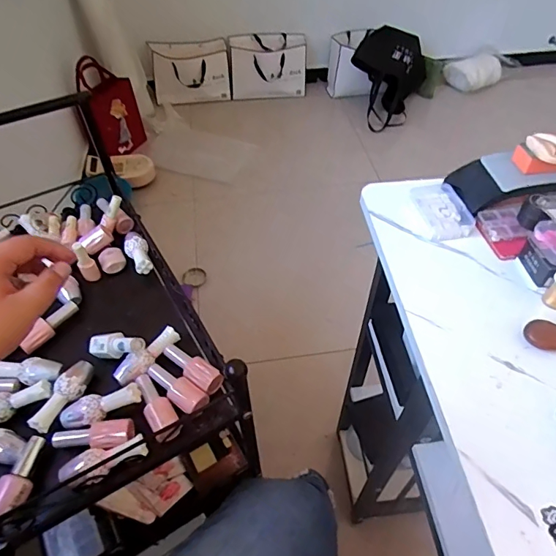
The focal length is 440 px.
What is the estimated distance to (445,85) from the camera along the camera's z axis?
224.9 centimetres

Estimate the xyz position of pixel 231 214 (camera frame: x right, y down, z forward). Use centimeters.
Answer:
(-17.4, -23.7, 165.1)

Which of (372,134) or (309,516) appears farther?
(372,134)

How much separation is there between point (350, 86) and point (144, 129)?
3.357ft

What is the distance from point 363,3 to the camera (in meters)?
2.195

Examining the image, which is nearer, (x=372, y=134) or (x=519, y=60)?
(x=372, y=134)

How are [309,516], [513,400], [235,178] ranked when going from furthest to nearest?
[235,178] → [309,516] → [513,400]

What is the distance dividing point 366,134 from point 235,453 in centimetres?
171.3

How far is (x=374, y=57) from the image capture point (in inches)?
79.07

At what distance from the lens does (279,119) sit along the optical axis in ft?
7.276

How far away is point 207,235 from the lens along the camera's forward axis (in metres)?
1.588

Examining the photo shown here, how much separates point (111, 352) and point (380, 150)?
1810mm

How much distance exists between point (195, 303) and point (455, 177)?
99.4cm

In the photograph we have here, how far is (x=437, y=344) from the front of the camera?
0.471 meters

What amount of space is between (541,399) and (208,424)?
35.0 cm

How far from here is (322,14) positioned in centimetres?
216.4

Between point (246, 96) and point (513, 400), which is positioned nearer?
point (513, 400)

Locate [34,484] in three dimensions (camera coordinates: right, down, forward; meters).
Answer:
(-0.260, 0.221, 0.470)

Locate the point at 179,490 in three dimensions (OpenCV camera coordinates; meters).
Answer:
(-0.157, 0.340, 0.704)

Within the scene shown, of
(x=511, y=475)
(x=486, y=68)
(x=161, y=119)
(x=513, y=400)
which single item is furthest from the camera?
(x=486, y=68)

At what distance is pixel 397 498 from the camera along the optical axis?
3.101 feet

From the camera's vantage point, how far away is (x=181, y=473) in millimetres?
721

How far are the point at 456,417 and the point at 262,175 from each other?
4.804 ft
